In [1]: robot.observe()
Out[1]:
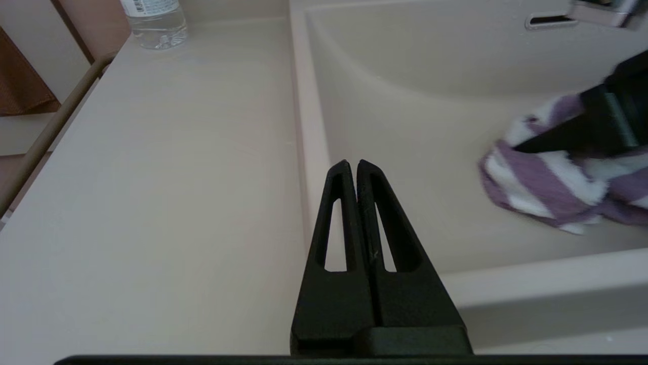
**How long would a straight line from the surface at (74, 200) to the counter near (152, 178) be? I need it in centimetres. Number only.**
6.4

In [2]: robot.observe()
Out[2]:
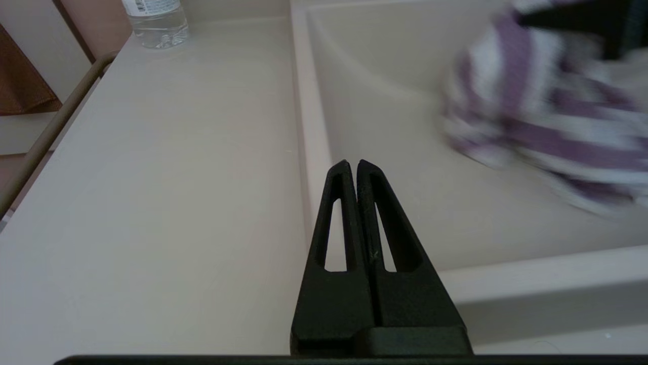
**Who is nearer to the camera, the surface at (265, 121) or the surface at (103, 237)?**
surface at (103, 237)

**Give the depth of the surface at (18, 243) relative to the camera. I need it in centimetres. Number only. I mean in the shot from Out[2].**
24.6

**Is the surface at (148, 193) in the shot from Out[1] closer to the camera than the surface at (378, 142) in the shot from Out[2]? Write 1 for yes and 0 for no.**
1

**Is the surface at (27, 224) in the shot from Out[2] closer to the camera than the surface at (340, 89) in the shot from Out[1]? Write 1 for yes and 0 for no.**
1

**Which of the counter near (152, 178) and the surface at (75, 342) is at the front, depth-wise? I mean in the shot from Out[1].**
surface at (75, 342)

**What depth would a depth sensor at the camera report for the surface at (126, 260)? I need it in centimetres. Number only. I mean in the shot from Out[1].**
23.2

